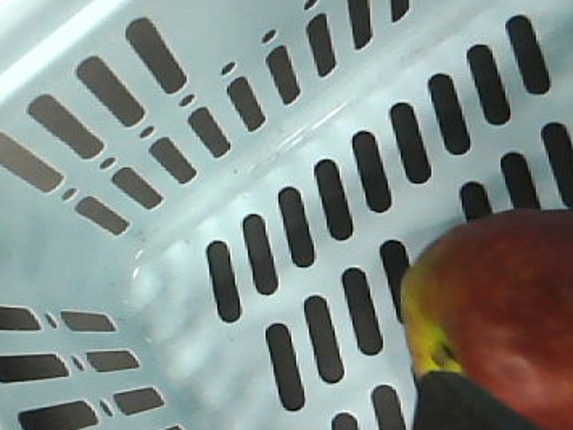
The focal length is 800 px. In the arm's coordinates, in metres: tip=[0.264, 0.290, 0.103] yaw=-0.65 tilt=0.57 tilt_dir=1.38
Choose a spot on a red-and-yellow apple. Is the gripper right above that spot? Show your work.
Red-and-yellow apple: at (549, 305)
Going straight down, the gripper lands at: (296, 376)
Offset right in the picture: about 0.076 m
Offset up in the picture: about 0.025 m
Picture right, in the arm's axes = (cos(yaw), sin(yaw)) = (cos(-0.65), sin(-0.65)) = (0.796, -0.605)
Picture up, in the arm's axes = (-sin(yaw), cos(yaw)) = (0.605, 0.796)
Move = offset right * picture right + offset up * picture up = 0.076 * (0.796, -0.605) + 0.025 * (0.605, 0.796) = (0.076, -0.026) m
Goal = tip + move = (0.264, 0.290) + (0.076, -0.026) = (0.340, 0.264) m
Length of the move = sqrt(0.076^2 + (-0.026)^2) = 0.080 m
Lined up (within 0.02 m)? 0.080 >= 0.02, so no
